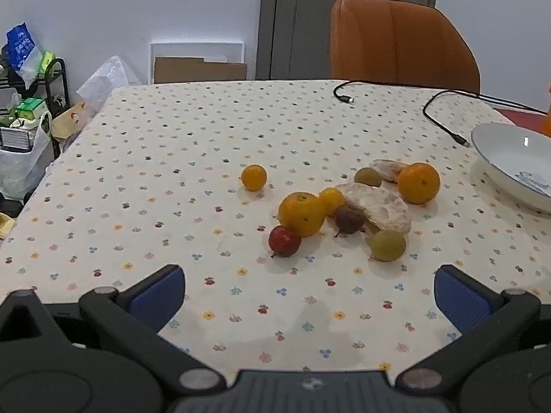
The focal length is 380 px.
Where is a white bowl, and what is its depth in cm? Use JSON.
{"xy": [541, 172], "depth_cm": 46.8}
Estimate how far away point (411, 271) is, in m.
0.294
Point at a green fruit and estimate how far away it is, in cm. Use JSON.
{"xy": [387, 246], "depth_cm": 29.5}
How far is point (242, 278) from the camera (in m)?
0.271
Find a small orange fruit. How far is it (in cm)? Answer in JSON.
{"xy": [418, 181], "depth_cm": 36.1}
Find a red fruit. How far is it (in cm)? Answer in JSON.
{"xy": [283, 241], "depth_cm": 28.7}
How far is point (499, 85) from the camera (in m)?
1.362
